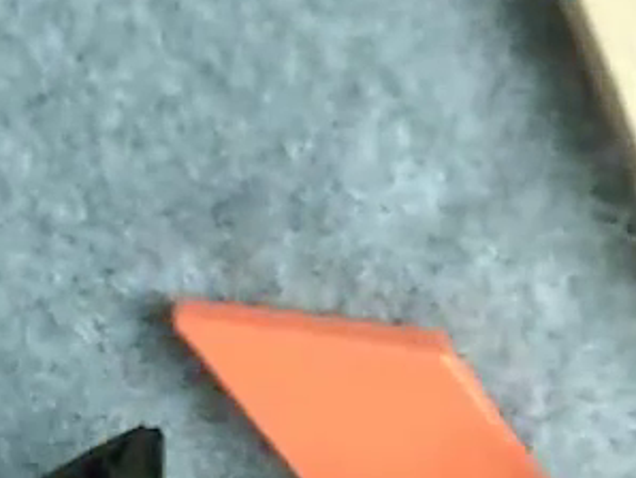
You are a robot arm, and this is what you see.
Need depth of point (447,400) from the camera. 4.6 inches
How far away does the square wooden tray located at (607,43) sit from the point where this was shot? 4.2 inches
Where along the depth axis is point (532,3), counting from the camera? 4.4 inches
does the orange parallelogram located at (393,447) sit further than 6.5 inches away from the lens no
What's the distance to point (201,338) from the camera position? 4.4 inches
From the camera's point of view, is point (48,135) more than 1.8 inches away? yes
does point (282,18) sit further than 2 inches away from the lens yes
